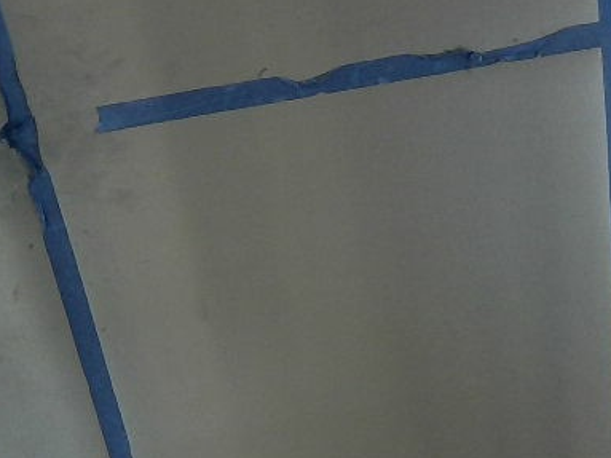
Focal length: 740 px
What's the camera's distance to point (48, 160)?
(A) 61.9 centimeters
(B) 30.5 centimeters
(B) 30.5 centimeters
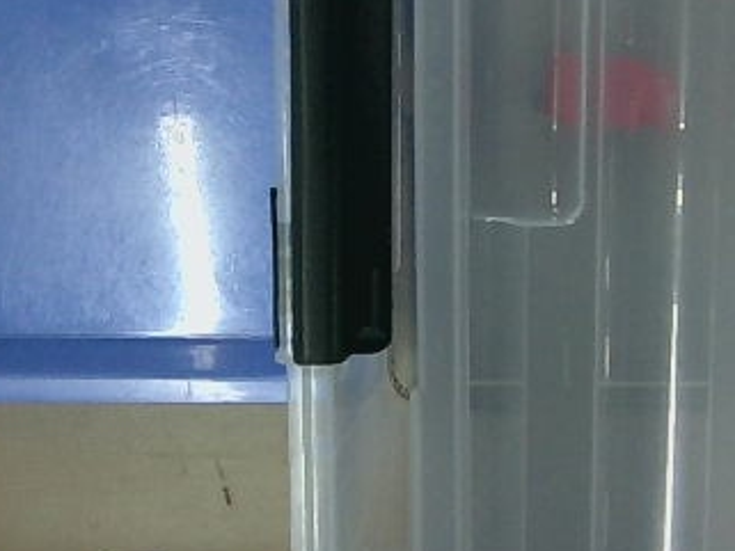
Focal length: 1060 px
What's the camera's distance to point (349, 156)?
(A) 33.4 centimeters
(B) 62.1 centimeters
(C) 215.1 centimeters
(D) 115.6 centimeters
(A) 33.4 centimeters
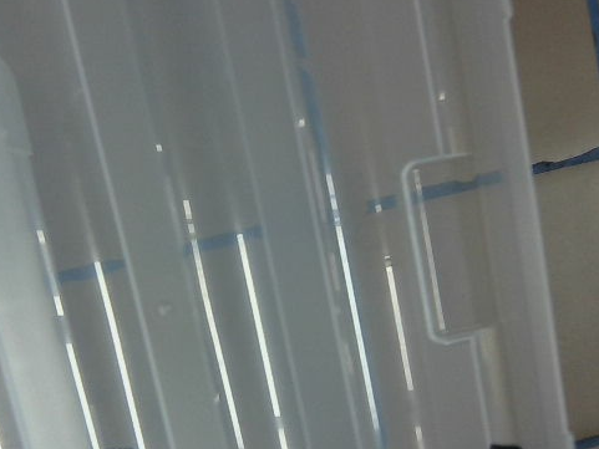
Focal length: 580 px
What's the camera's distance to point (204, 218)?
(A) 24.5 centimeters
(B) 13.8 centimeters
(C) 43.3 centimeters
(C) 43.3 centimeters
